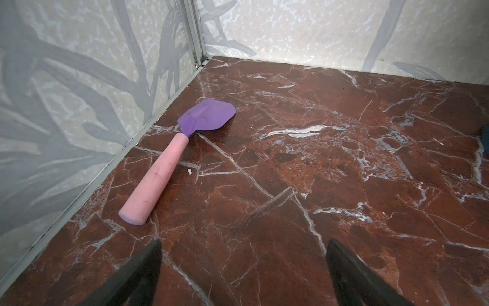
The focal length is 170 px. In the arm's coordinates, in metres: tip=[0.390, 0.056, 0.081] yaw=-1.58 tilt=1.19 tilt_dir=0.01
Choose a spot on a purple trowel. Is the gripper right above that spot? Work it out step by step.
Purple trowel: at (207, 116)
Going straight down, the gripper lands at: (246, 274)
Offset right in the picture: about -0.050 m
Offset up in the picture: about 0.174 m
Picture right, in the arm's axes = (cos(yaw), sin(yaw)) = (cos(-1.58), sin(-1.58)) = (-0.009, -1.000)
Picture up, in the arm's axes = (-sin(yaw), cos(yaw)) = (1.000, -0.009)
Move = offset right * picture right + offset up * picture up = -0.050 * (-0.009, -1.000) + 0.174 * (1.000, -0.009) = (0.174, 0.048) m
New position = tip + move = (0.390, 0.056) + (0.174, 0.048) = (0.564, 0.104) m
Length of the move = sqrt(0.174^2 + 0.048^2) = 0.180 m
Lined up (within 0.02 m)? 0.180 >= 0.02, so no
